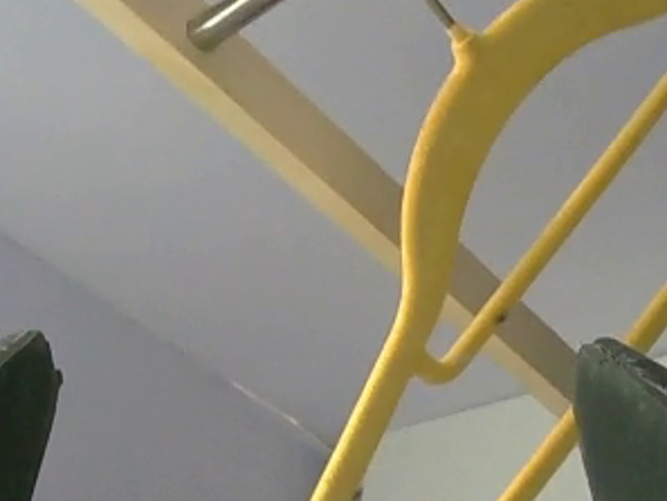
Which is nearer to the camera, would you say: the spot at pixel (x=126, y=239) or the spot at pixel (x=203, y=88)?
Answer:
spot at pixel (x=203, y=88)
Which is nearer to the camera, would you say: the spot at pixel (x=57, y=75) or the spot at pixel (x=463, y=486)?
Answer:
spot at pixel (x=57, y=75)
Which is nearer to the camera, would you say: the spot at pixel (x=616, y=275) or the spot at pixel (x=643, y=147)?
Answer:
spot at pixel (x=643, y=147)
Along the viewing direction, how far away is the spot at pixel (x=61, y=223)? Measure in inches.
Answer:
30.0
